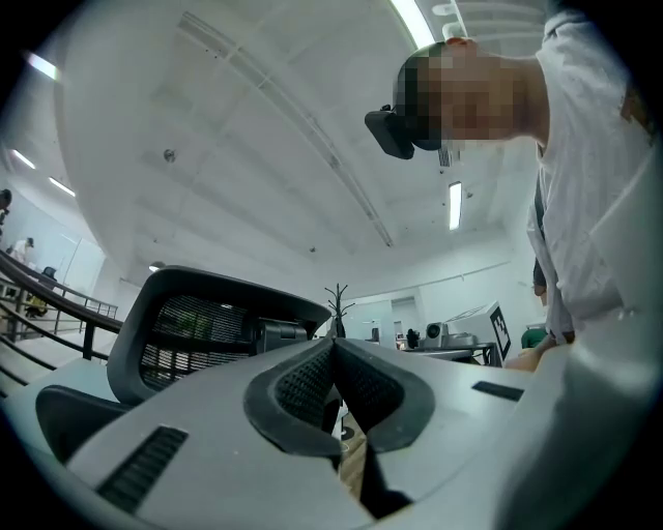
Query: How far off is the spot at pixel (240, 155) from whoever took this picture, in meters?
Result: 1.988m
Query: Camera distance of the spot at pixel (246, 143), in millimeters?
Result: 1837mm
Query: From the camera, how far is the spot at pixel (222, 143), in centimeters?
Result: 173.6cm
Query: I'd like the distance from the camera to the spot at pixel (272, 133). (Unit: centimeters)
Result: 179.1cm
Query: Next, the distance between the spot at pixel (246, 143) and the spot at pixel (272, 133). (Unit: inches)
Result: 17.7in
